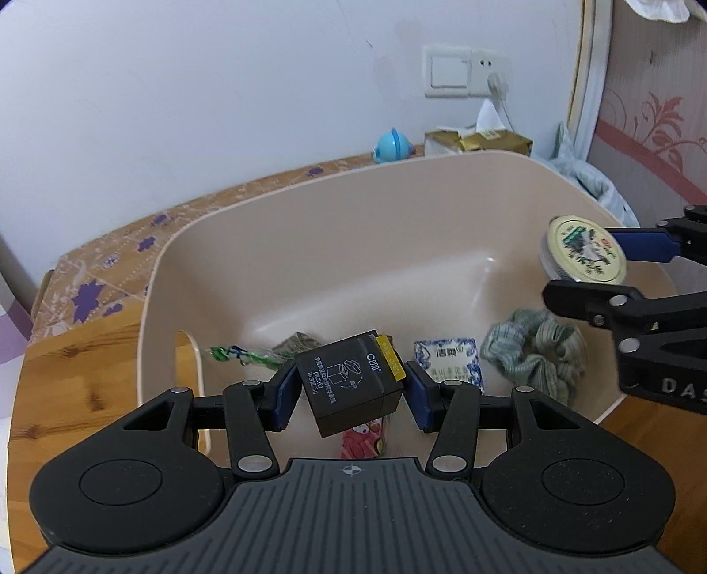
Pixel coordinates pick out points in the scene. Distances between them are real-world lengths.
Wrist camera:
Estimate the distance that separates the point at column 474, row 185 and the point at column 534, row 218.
around 6.2 centimetres

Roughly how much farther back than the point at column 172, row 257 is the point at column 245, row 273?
around 5.5 centimetres

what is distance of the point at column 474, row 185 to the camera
around 26.0 centimetres

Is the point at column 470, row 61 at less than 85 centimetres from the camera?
yes

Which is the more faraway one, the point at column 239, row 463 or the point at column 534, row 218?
the point at column 534, row 218

